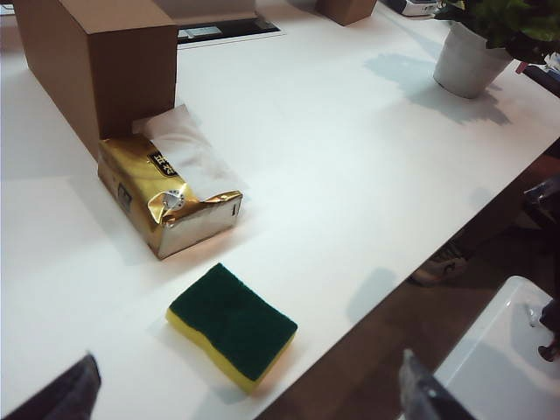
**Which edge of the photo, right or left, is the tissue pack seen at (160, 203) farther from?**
Right.

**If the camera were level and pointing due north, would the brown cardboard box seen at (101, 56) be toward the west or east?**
West.

